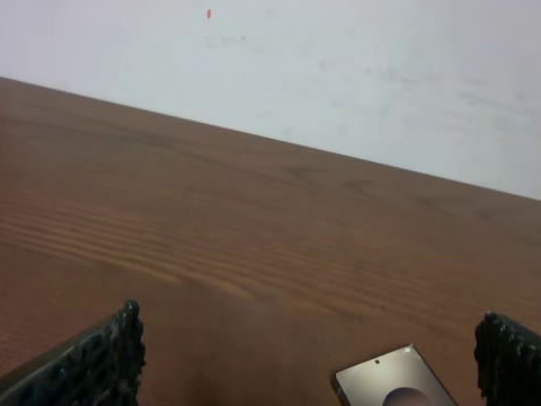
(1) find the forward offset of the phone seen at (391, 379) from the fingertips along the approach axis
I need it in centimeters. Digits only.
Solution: 11.3
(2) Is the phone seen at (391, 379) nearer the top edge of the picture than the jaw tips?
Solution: no
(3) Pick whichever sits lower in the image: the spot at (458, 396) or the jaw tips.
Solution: the spot at (458, 396)
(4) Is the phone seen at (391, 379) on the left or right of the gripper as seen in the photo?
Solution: right
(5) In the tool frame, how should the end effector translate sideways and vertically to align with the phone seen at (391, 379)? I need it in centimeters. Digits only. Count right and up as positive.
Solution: [5.3, -16.2]
